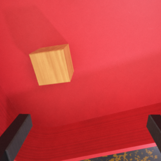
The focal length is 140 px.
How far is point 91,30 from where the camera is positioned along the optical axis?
156 mm

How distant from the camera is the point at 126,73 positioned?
0.173 metres

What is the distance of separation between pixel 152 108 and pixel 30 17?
0.621 feet

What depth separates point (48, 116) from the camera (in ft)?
0.689

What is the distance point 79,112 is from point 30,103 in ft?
0.240

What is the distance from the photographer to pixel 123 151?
14.6 centimetres

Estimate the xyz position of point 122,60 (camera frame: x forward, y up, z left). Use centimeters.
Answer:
(16.7, 2.5, -5.1)

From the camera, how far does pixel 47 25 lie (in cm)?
15.8

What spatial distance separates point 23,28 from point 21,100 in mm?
99

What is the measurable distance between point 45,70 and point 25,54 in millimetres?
50

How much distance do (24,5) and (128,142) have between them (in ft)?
0.614

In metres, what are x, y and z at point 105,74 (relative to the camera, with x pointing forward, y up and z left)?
(0.176, 0.008, -0.033)

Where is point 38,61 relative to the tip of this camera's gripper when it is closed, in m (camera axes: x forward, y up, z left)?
(0.032, 0.050, 0.048)

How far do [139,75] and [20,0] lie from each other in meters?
0.162

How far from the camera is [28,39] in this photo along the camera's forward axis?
0.543ft

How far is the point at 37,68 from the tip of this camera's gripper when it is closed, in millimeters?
75

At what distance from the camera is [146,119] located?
16.8 cm

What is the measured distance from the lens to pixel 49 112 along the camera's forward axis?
8.16 inches

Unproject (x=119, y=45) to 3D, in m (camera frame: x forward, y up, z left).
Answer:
(0.160, 0.041, -0.046)

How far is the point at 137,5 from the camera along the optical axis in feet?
0.466
